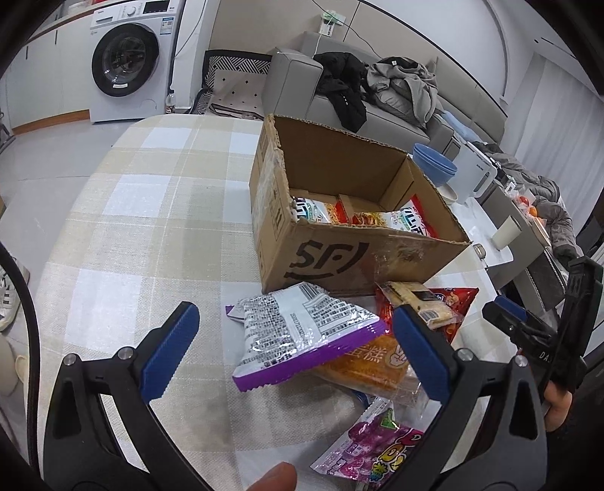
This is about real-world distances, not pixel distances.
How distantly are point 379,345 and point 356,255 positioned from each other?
0.083 meters

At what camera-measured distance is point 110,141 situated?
110.5 centimetres

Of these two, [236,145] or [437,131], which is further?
[437,131]

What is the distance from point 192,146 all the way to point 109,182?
17.9 centimetres

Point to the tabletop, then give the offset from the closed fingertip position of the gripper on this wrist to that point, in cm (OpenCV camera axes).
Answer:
[125,212], offset (-23.8, -7.4, 12.5)

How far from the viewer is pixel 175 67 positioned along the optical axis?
113.9cm

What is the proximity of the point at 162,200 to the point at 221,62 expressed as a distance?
218.9 centimetres

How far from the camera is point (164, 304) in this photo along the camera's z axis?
0.660ft

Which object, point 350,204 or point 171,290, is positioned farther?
point 350,204

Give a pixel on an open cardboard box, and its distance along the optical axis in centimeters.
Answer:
(340, 257), 20.3 centimeters

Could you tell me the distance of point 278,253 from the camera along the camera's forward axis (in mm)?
186

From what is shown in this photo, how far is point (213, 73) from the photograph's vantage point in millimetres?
1709

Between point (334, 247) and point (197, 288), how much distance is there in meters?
0.147

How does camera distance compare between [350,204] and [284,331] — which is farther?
[350,204]

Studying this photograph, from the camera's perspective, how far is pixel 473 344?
10.98 inches

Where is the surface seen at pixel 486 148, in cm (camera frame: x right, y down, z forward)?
(229.0, -112.0, 195.6)

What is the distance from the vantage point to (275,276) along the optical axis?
0.687 ft

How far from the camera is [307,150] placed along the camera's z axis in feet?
1.060

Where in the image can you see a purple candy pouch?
[374, 450]

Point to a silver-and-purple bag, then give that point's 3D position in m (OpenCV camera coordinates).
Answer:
[302,332], at (0.003, 0.061, 0.146)

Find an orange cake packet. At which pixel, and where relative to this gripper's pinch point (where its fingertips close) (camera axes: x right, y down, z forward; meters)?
(374, 363), offset (0.062, 0.064, 0.031)

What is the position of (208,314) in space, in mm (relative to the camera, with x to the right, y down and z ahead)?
(-89, 74, 212)
